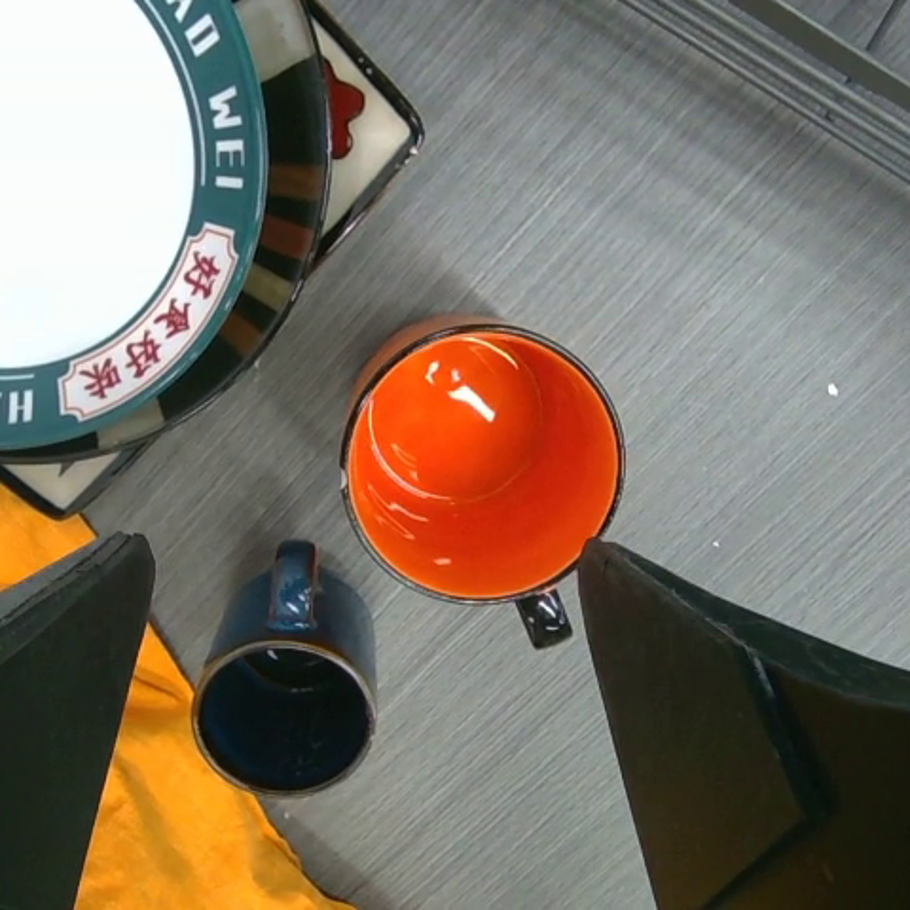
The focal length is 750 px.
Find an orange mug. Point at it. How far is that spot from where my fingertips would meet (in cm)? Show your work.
Where the fingertips would meet: pixel (364, 550), depth: about 14.9 cm
Orange mug: pixel (482, 450), depth: about 30.8 cm
Forward = object depth - fingertip depth = 30.8 - 14.9 = 15.9 cm
Right of the fingertips: about 4.5 cm
Down from the fingertips: about -2.2 cm
Straight-line distance = sqrt(forward^2 + right^2 + down^2) = sqrt(15.9^2 + 4.5^2 + (-2.2)^2) = 16.7 cm
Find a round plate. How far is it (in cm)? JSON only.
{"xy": [19, 184], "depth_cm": 25.6}
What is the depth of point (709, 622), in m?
0.097
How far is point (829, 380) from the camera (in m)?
0.309
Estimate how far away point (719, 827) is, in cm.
9.1
